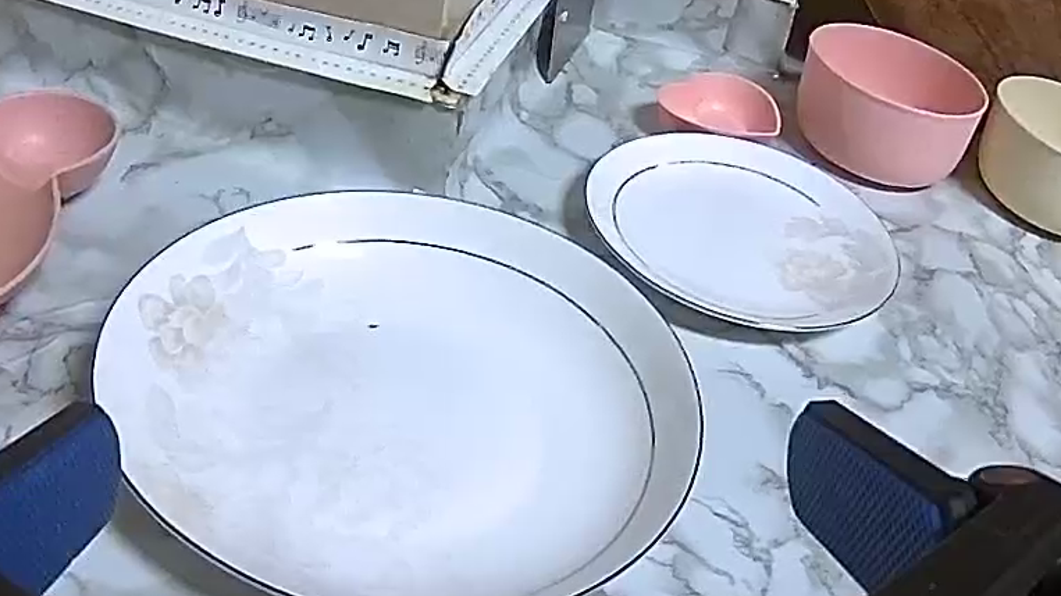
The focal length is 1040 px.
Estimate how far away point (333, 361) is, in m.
0.380
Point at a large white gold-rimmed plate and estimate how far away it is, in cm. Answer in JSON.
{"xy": [399, 406], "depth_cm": 37.0}
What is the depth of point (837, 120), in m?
0.545
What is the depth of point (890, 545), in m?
0.108
